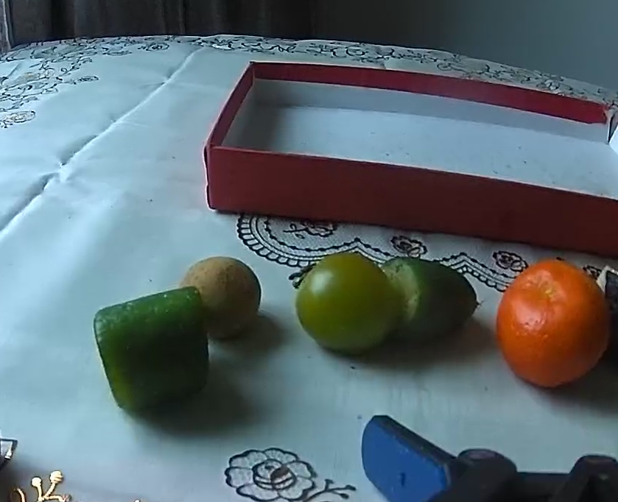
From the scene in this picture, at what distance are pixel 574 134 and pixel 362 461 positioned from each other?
37.9 cm

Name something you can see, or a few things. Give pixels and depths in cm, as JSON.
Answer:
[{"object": "green cut chunk", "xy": [154, 349], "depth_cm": 15.2}, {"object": "small brown round fruit", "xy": [224, 297], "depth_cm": 18.6}, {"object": "red box", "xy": [441, 202], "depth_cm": 25.9}, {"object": "halved green fruit", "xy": [434, 297], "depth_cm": 19.2}]

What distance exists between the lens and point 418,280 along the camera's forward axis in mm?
193

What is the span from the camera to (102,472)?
0.453ft

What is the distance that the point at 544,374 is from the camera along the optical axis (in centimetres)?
17.7

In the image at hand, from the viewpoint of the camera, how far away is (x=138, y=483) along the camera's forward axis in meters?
0.137

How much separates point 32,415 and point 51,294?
6.6 cm

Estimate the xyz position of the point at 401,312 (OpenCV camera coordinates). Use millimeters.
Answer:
(33, 21, 191)

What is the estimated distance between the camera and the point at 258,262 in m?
0.239

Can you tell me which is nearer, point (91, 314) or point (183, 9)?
point (91, 314)

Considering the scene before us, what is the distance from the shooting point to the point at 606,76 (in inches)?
41.46

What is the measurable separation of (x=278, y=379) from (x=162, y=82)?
37.5cm

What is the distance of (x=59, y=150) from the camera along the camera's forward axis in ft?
1.085

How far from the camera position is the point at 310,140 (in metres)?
0.357

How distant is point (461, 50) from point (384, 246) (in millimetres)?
1103

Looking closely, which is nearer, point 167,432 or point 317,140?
point 167,432

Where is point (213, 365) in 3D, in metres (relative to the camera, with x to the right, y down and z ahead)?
(-0.032, 0.039, 0.182)

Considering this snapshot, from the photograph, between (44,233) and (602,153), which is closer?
(44,233)
